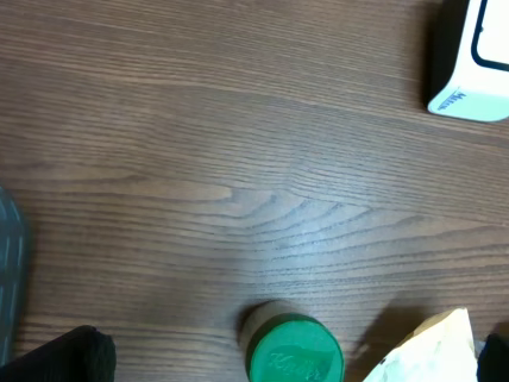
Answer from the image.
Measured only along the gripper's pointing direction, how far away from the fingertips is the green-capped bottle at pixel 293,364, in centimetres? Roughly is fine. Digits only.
12

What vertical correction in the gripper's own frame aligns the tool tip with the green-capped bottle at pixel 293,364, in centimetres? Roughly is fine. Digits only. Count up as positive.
-13

